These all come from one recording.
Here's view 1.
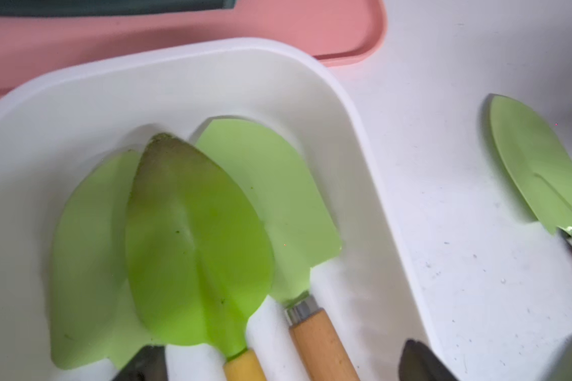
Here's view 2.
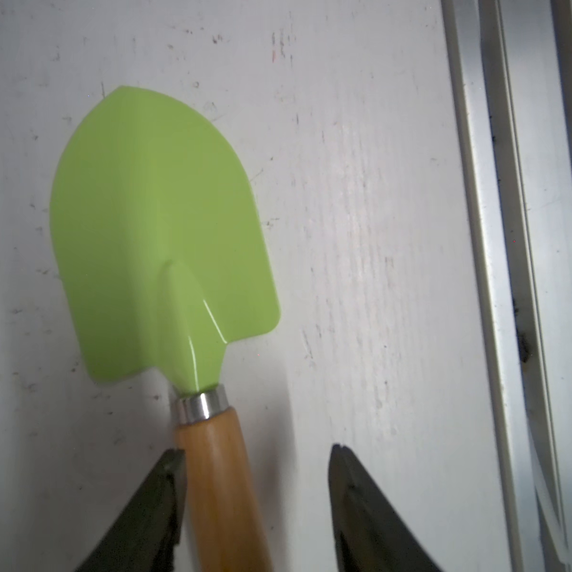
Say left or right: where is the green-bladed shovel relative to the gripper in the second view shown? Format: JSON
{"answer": "left"}
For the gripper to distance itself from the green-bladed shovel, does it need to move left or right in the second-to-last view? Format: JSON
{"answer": "left"}
